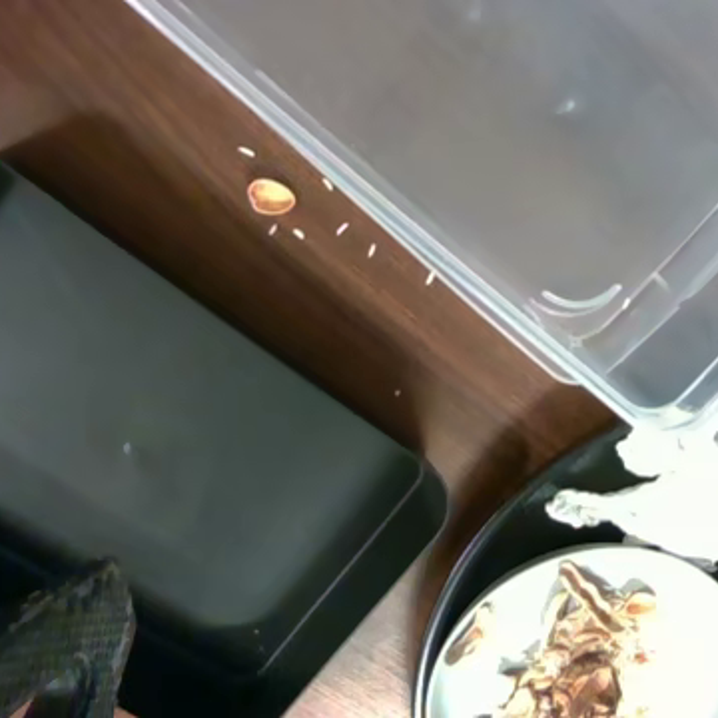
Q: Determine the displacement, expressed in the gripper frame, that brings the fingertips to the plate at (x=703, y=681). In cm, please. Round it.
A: 14 cm right; 26 cm down; 18 cm forward
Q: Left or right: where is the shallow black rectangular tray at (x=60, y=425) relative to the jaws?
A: left
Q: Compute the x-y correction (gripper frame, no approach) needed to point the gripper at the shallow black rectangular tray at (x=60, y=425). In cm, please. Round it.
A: 19 cm left; 9 cm down
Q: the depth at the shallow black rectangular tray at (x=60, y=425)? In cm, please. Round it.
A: approximately 31 cm
